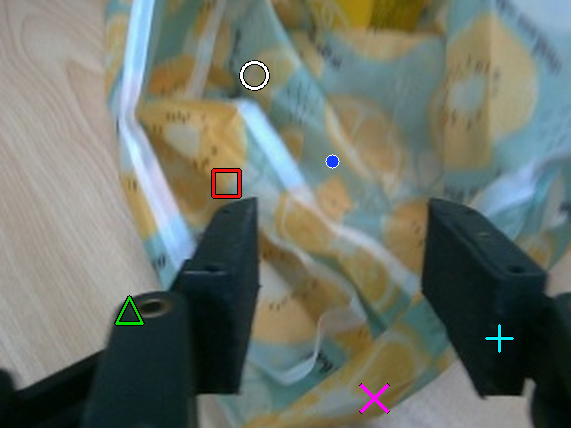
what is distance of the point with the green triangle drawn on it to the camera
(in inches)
about 2.7 inches
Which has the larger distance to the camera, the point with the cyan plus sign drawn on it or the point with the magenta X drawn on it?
the point with the magenta X drawn on it
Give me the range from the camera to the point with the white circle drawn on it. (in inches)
about 6.9 inches
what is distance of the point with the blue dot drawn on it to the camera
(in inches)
about 6.5 inches
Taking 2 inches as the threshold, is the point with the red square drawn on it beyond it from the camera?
yes
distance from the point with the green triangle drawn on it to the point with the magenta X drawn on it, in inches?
about 3.3 inches
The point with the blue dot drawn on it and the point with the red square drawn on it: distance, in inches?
about 1.8 inches
